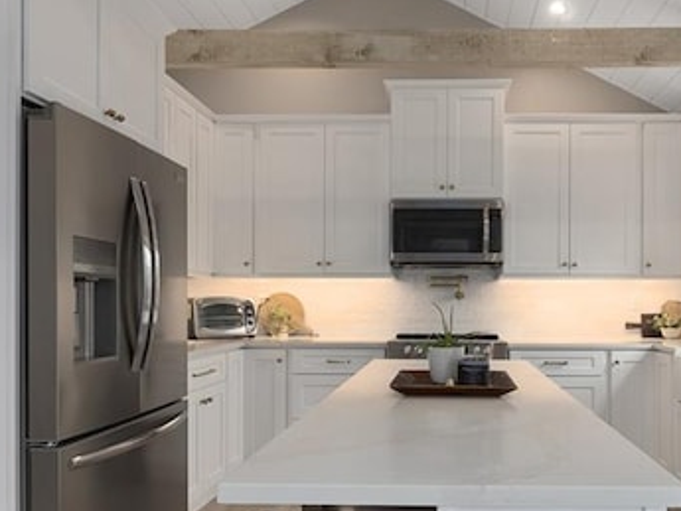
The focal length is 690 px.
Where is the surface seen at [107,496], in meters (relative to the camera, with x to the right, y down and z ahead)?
(-0.80, 0.85, 2.50)

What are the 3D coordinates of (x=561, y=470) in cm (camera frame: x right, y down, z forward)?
(37, 36, 108)

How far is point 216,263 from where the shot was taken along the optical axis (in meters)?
5.06

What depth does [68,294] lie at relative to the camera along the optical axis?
92.1 inches

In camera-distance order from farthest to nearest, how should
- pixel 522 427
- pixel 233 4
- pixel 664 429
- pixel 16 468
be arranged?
pixel 233 4 → pixel 664 429 → pixel 16 468 → pixel 522 427

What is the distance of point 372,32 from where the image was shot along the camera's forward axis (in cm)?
431

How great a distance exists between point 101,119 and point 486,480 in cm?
228

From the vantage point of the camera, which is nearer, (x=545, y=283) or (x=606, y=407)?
(x=606, y=407)

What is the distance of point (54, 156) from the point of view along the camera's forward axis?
2.32 m

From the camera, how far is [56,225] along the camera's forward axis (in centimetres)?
232

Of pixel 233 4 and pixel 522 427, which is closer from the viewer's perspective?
pixel 522 427

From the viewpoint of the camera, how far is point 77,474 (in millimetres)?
2334

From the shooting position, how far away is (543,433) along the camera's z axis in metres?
1.39

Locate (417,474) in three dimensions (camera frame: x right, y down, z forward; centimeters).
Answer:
(13, 36, 109)

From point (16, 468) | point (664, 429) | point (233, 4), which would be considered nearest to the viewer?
point (16, 468)

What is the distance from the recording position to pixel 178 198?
10.6 ft

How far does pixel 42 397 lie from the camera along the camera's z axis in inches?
89.2

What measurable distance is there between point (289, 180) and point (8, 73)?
9.04 ft

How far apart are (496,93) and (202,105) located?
196 cm

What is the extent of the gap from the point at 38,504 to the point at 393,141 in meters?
3.22

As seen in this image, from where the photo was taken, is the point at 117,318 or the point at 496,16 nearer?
the point at 117,318

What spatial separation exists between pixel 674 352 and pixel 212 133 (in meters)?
3.38

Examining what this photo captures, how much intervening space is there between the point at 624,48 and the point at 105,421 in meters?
3.33
